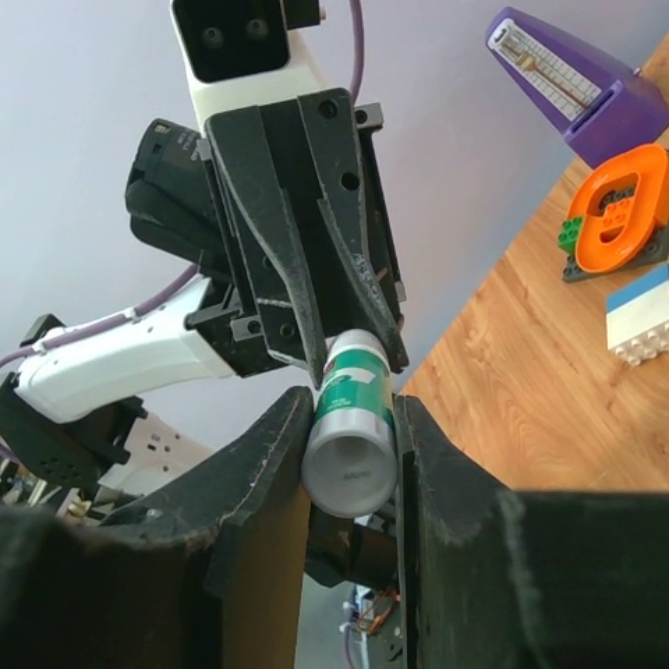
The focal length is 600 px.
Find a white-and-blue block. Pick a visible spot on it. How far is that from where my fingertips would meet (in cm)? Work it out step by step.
Where the fingertips would meet: at (354, 403), depth ≈ 14.9 cm
White-and-blue block: at (652, 326), depth ≈ 47.1 cm
Forward = object depth − fingertip depth = 47.1 − 14.9 = 32.2 cm
Right of the fingertips ≈ 22.2 cm
Down from the fingertips ≈ -2.1 cm
Distance = √(forward² + right² + down²) = √(32.2² + 22.2² + (-2.1)²) = 39.2 cm
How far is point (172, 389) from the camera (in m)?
0.897
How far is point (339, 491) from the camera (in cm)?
11.9
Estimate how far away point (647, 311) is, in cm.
48.3
